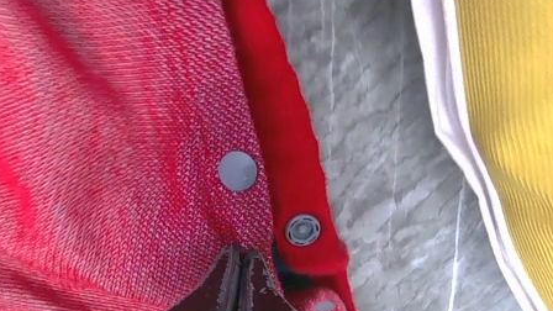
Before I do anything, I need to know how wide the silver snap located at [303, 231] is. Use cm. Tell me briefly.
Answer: About 1.2 centimetres across.
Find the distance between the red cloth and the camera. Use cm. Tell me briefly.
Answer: I'd estimate 15.8 centimetres.
